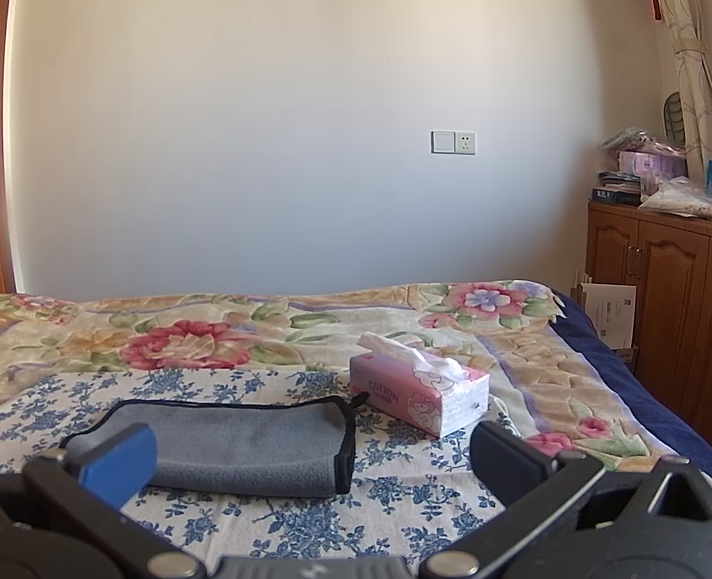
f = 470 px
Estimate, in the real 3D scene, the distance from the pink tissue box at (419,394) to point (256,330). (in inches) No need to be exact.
20 in

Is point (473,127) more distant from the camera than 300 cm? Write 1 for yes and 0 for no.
0

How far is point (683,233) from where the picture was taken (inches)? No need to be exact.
46 in

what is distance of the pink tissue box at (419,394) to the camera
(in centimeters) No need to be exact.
51 cm

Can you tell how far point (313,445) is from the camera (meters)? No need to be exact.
0.47 m

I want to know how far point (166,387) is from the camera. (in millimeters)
625 mm

